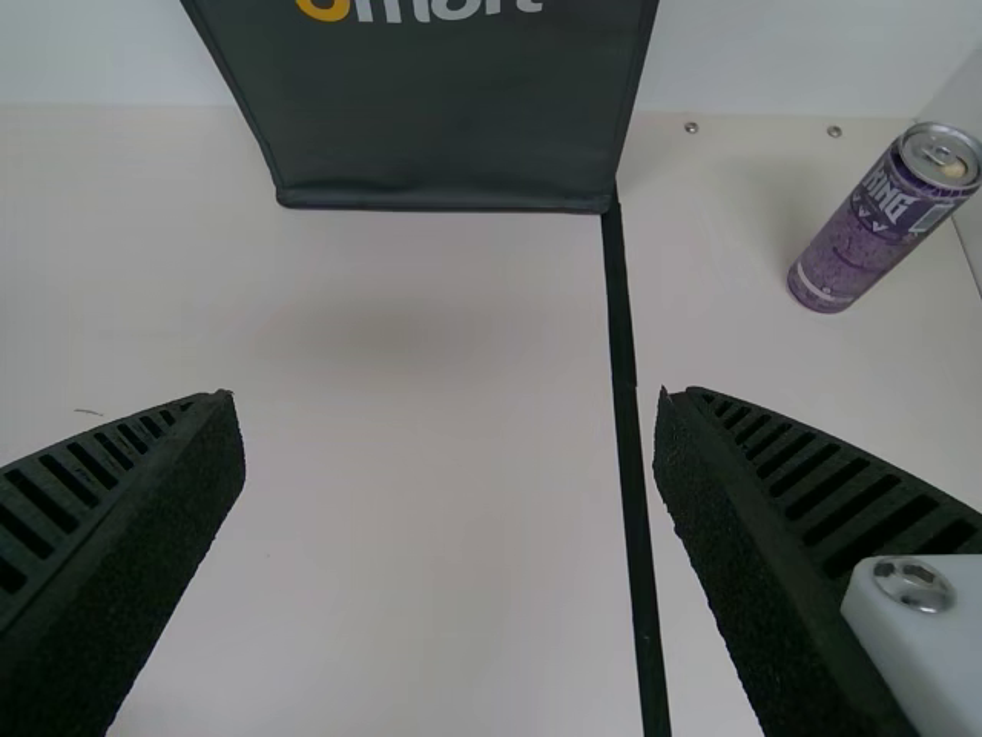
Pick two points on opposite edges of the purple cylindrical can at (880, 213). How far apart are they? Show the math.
True size ≈ 5.5 cm
Edges: (857, 188), (913, 247)
Size in the image = √((913 - 857)² + (247 - 188)²) = 81 px
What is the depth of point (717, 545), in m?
0.086
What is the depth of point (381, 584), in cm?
40.8
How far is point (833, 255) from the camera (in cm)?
44.8
